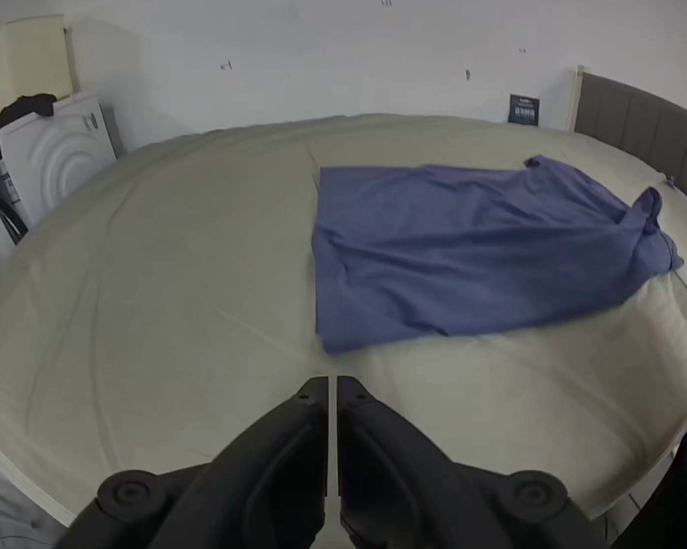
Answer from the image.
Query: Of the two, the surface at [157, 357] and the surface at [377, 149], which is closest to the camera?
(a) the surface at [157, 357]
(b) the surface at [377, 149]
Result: (a)
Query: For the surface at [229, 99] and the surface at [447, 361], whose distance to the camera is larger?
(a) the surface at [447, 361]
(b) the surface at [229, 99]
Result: (b)
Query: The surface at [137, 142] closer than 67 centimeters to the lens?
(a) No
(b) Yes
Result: (a)
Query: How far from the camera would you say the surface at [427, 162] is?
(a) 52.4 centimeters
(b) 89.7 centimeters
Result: (a)
